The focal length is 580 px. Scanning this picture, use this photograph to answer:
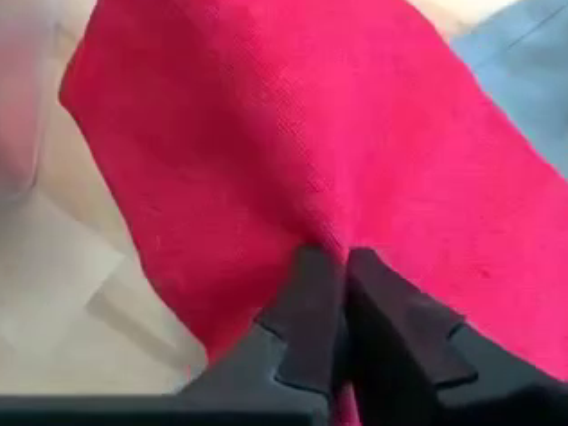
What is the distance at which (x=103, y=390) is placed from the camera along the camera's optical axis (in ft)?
0.617

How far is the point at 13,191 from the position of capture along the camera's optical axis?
201 millimetres

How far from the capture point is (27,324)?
0.631ft

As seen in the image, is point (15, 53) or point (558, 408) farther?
point (15, 53)

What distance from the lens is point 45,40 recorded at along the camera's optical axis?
8.58 inches

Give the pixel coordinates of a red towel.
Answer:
(293, 79)

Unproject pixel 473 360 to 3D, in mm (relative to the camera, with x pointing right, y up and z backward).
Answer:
(21, -16, -66)

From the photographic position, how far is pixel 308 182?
0.110 meters

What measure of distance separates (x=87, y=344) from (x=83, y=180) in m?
0.056

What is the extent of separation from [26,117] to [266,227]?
135mm

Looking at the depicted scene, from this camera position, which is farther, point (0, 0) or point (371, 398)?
point (0, 0)

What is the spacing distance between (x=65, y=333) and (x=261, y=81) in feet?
0.400

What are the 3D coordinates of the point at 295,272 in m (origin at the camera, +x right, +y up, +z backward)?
(0.002, -0.009, -0.094)

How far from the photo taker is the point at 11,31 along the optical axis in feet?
0.708

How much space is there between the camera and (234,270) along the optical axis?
0.120 m

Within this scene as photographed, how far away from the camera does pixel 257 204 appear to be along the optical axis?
0.116 metres

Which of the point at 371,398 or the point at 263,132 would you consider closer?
the point at 371,398
